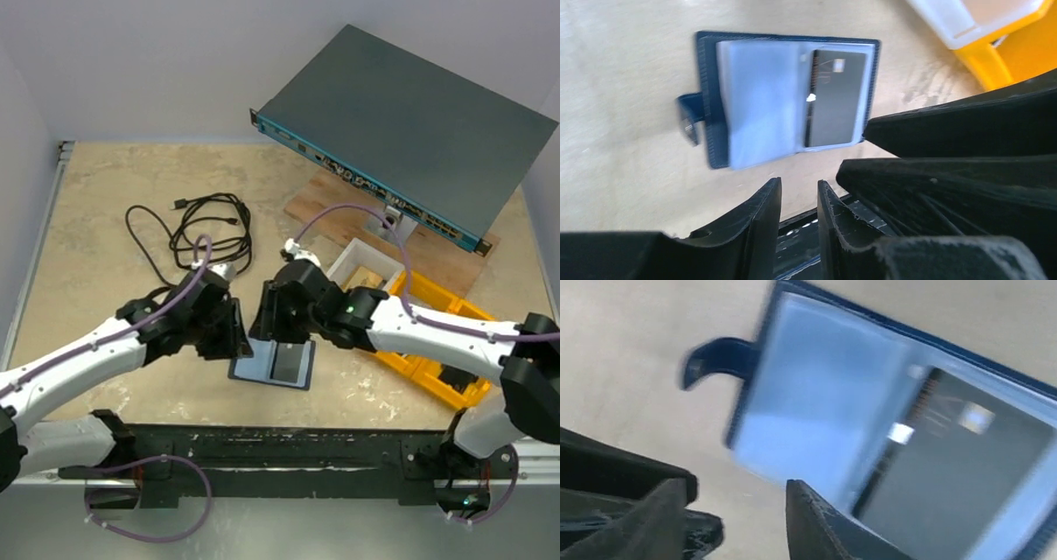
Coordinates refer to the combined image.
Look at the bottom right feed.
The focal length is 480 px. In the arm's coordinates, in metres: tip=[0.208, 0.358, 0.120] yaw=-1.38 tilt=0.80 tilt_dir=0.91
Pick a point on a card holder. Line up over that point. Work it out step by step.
Card holder: at (815, 404)
Going straight down, the gripper lands at: (850, 425)
Gap right in the image ≈ -0.018 m
Gap up in the image ≈ 0.009 m
Image right, in the arm's axes = (cos(yaw), sin(yaw)) = (cos(-1.38), sin(-1.38)) = (0.190, -0.982)
Image up, in the arm's axes = (-sin(yaw), cos(yaw)) = (0.982, 0.190)
Move = gap right * image right + gap up * image up = -0.018 * (0.190, -0.982) + 0.009 * (0.982, 0.190) = (0.005, 0.019) m
New position = tip + move = (0.208, 0.358) + (0.005, 0.019) = (0.213, 0.377) m
Length of the move = sqrt(0.005^2 + 0.019^2) = 0.01965 m
Lined up already (within 0.02 m)? 0.01965 < 0.02, so yes
